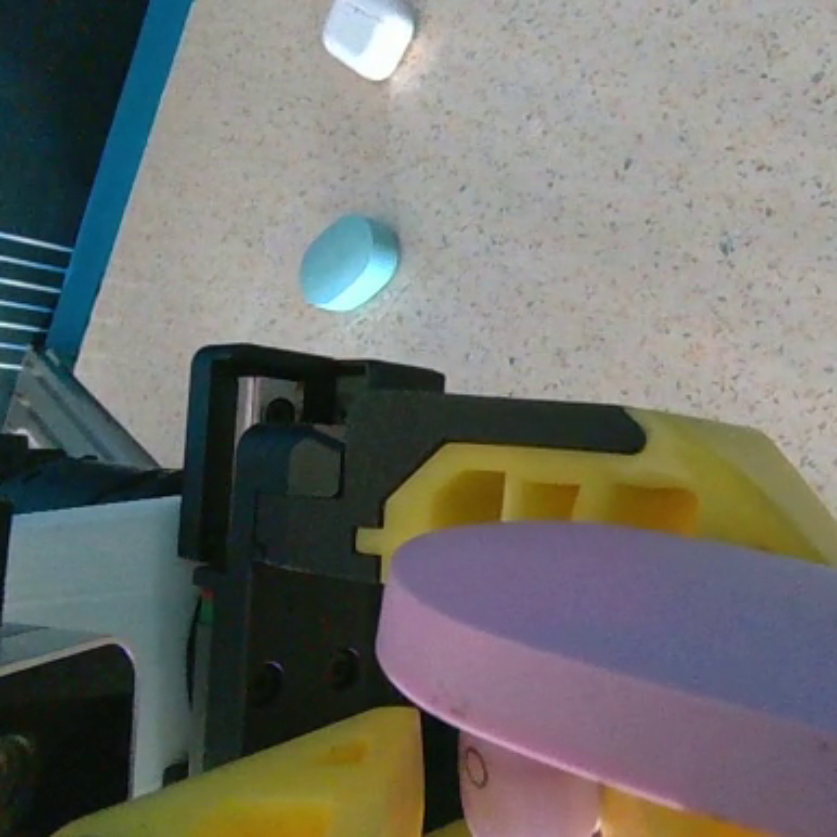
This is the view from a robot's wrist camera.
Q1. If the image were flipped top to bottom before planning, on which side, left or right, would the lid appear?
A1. right

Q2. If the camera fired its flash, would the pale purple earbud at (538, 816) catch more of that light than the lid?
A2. no

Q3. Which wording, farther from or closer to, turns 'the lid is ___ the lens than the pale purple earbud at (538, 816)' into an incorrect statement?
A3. farther from

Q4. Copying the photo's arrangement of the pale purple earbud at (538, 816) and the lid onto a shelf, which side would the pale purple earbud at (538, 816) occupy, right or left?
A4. left

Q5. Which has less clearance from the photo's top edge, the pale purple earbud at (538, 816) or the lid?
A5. the lid

